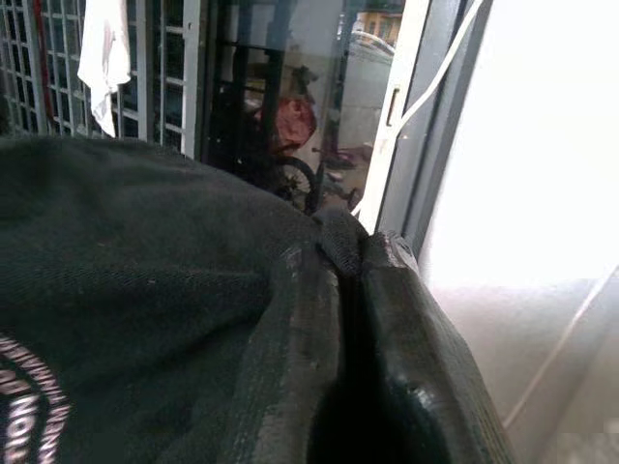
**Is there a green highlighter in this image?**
no

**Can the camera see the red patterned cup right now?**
no

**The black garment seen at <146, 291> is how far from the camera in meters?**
Estimated at 0.106 m.

